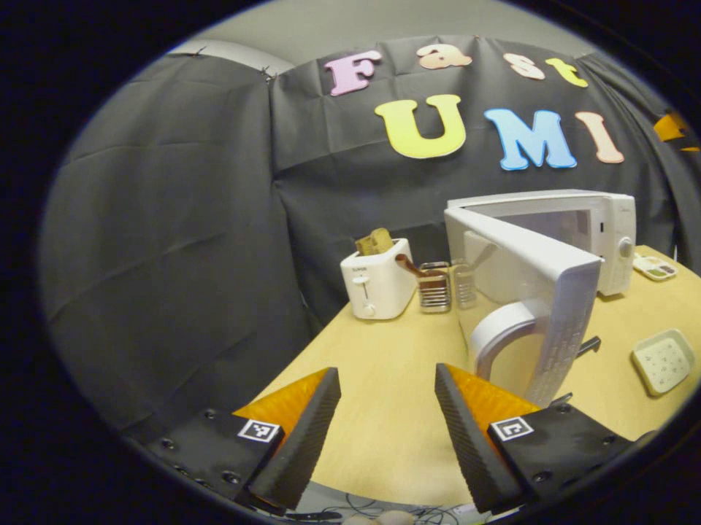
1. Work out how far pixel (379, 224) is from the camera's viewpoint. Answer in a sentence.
The estimated depth of pixel (379, 224) from the camera is 84.9 cm.
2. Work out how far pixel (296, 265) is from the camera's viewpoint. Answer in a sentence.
The estimated depth of pixel (296, 265) from the camera is 100.4 cm.
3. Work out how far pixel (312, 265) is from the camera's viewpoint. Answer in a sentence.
The estimated depth of pixel (312, 265) from the camera is 98.3 cm.
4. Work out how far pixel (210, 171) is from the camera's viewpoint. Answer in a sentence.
The estimated depth of pixel (210, 171) from the camera is 67.2 cm.
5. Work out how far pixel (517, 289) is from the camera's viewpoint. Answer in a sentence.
The estimated depth of pixel (517, 289) from the camera is 12.2 cm.
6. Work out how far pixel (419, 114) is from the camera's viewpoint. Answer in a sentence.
The estimated depth of pixel (419, 114) from the camera is 72.6 cm.
